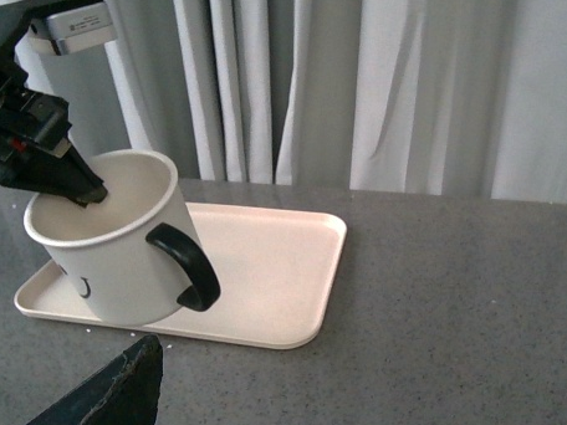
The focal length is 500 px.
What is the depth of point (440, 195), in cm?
68.2
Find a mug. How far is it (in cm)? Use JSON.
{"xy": [129, 252], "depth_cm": 30.2}
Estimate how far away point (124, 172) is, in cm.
36.5
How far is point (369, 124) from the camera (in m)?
0.624
